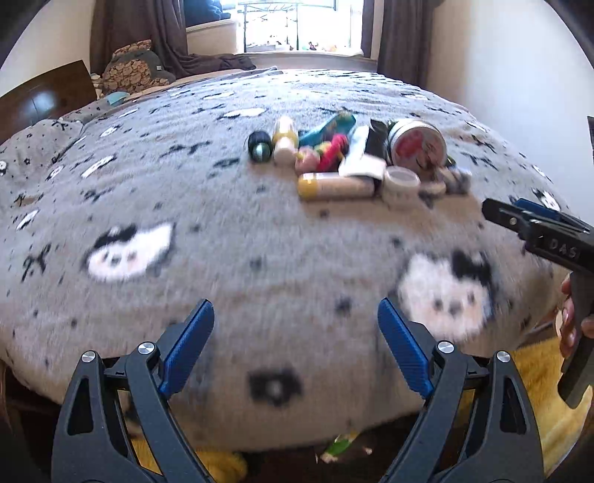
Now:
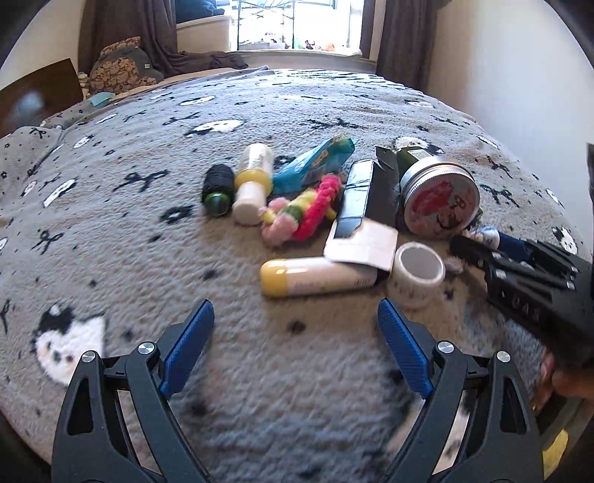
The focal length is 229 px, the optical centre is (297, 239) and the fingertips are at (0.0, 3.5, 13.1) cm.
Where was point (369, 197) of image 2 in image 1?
[366, 144]
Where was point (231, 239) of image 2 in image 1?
[273, 172]
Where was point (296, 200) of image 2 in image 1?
[317, 147]
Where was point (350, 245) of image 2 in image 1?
[355, 165]
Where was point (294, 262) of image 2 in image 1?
[319, 174]
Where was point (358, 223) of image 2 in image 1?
[360, 156]
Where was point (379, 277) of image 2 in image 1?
[376, 186]
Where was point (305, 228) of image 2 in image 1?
[325, 162]
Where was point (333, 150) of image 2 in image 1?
[340, 122]
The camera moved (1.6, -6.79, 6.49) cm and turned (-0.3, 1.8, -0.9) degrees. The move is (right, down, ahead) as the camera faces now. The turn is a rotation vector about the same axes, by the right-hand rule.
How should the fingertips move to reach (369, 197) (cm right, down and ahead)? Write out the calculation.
In image 1: (366, 144)
Lens distortion: too large to triangulate
Depth by eye ~ 14.8 cm
Right of the camera ~ 4.9 cm
Down from the camera ~ -2.8 cm
Offset = (right, down, depth) - fingertips = (4.9, -2.8, 14.8) - (0.0, 3.5, 13.1) = (4.9, -6.3, 1.7) cm
Is that point where the fingertips would close? no
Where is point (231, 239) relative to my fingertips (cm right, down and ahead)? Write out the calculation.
In image 1: (273, 172)
Lens distortion: small
With the camera's turn undone = (273, 172) rotated by (0.3, -1.8, 0.9) degrees = (267, 170)
Parallax in y = 170 - 239 = -69 px
Pixels from centre = 170 - 239 = -69 px
Depth = (focal length * move down - pixels from centre * move ahead) / parallax = (229 * (-6.79) - (-69) * 6.49) / (-69) = (-1554.91 - (-447.81)) / (-69) = -1107.1 / (-69) = 16.0 cm
Right of the camera = (x - centre x) * depth / focal length = (231 - 297) * 16.0 / 229 = -4.6 cm
Down from the camera = (y - centre y) * depth / focal length = (239 - 239) * 16.0 / 229 = 0.0 cm
Offset = (right, down, depth) - fingertips = (-4.6, 0.0, 16.0) - (0.0, 3.5, 13.1) = (-4.6, -3.5, 2.9) cm
Is that point where the fingertips would close? no
